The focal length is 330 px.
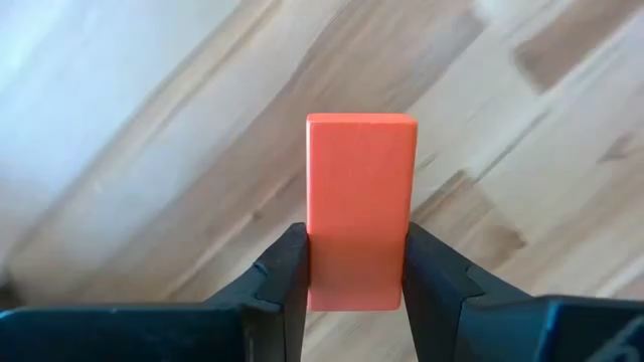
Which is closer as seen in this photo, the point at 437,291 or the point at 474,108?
the point at 437,291

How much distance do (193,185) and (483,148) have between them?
0.362ft

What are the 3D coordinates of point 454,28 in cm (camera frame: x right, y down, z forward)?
(4.7, -5.6, 11.6)

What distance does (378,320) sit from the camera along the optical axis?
0.134 meters

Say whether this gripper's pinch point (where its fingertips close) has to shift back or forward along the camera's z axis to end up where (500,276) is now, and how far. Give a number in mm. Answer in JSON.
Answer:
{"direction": "forward", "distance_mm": 24}

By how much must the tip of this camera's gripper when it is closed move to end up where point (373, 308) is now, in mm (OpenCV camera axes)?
(6, 20, -7)

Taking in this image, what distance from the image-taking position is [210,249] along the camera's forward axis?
0.413 ft

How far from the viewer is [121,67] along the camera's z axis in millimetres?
113

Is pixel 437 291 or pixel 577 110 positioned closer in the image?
pixel 437 291

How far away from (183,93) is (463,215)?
115 mm

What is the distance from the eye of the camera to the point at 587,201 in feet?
0.425

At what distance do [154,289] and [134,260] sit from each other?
0.014m

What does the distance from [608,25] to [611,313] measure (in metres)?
0.130

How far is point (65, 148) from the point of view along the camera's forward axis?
0.117 meters

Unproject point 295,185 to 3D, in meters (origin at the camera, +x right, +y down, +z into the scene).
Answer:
(-0.011, 0.000, 0.123)

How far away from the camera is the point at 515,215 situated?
0.129 metres

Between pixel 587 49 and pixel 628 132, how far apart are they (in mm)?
37

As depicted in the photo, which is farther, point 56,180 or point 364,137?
point 56,180

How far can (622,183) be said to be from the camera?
0.129 metres

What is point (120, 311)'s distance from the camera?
35mm

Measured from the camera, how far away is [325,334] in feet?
0.441

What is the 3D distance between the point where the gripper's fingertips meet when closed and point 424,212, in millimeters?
35

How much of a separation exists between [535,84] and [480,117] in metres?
0.024

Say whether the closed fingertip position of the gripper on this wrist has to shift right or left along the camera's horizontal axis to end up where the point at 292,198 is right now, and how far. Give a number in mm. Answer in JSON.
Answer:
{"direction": "left", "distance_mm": 22}

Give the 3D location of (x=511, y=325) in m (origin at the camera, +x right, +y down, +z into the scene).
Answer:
(0.029, 0.022, 0.050)
